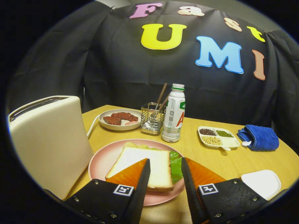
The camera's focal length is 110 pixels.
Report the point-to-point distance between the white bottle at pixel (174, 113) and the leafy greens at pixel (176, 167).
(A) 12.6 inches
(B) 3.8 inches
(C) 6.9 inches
(C) 6.9 inches
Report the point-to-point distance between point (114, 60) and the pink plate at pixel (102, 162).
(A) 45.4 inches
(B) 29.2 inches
(B) 29.2 inches
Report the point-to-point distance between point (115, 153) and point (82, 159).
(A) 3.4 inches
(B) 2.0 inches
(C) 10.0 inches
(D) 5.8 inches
(A) 3.4 inches
